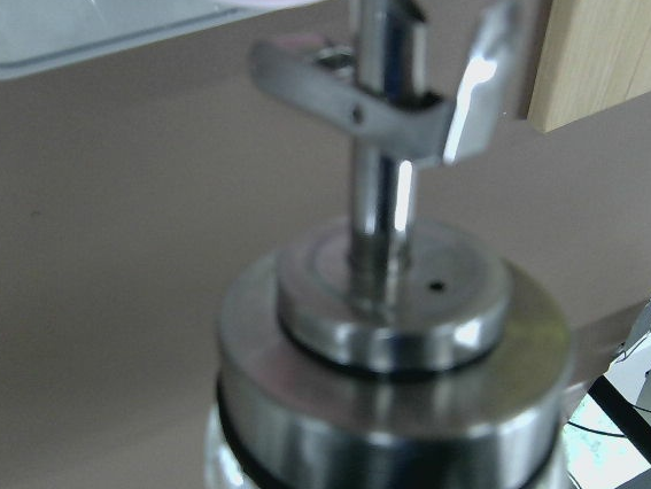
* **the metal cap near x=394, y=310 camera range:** 9.8 centimetres
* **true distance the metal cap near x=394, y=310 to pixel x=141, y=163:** 18.9 centimetres
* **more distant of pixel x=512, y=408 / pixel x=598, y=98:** pixel x=598, y=98
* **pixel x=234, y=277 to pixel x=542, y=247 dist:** 29.4 centimetres
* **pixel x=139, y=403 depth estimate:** 38.8 centimetres
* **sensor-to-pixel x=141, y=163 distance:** 25.0 centimetres
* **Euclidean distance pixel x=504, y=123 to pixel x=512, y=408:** 28.5 centimetres
